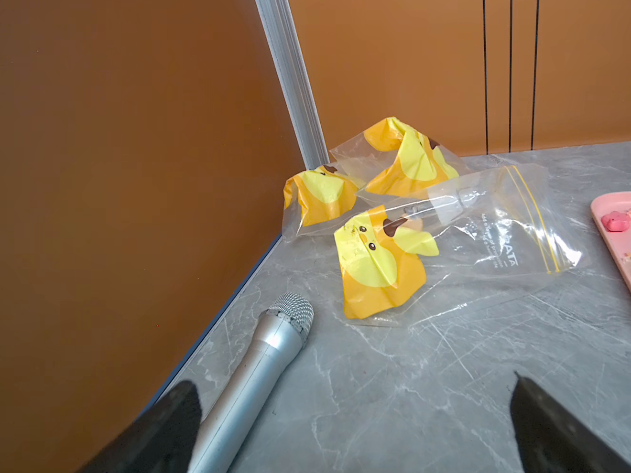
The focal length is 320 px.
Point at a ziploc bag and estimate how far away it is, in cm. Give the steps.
Position in the image: (482, 228)
Edges: (341, 275), (562, 215)
Apparent span = sqrt((562 - 341)^2 + (275 - 215)^2) = 229 px
Actual span ≈ 18.0 cm
Depth = focal length * actual span / apparent span = 320 * 18.0 / 229 = 25.2 cm
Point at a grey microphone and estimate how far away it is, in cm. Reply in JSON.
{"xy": [285, 323], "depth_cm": 27.7}
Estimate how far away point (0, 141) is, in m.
0.239
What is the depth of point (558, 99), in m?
0.518
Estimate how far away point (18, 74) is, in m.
0.250
